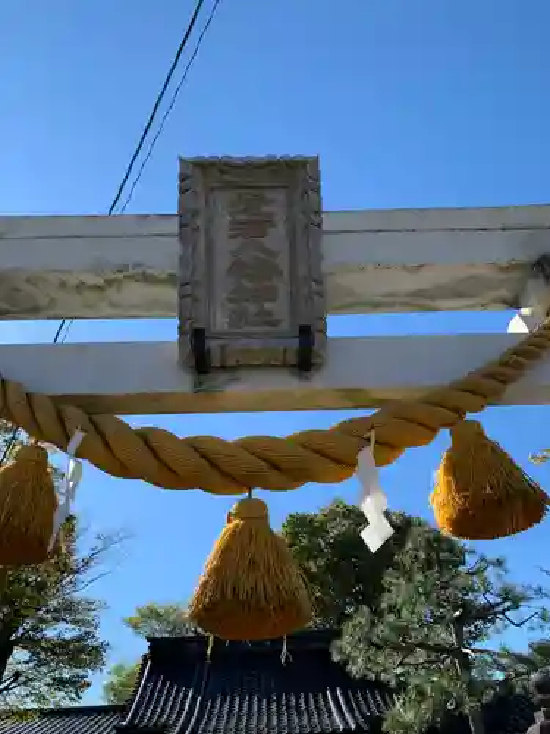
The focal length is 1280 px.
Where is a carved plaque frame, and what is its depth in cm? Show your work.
Location: (251, 259)
Opposite edges: (248, 157), (253, 364)
Apparent size = sqrt((253 - 248)^2 + (364 - 157)^2) = 207 px
Actual size ≈ 76.1 cm
Distance = focal length * actual size / apparent size = 1280 * 76.1 / 207 = 470.6 cm
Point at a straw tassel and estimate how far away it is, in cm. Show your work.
Location: (251, 582)
Opposite edges: (248, 498), (253, 639)
Apparent size = sqrt((253 - 248)^2 + (639 - 498)^2) = 141 px
Actual size ≈ 49.2 cm
Distance = focal length * actual size / apparent size = 1280 * 49.2 / 141 = 446.6 cm
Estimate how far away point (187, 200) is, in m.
4.725
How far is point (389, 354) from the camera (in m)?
4.707
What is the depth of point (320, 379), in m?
4.673
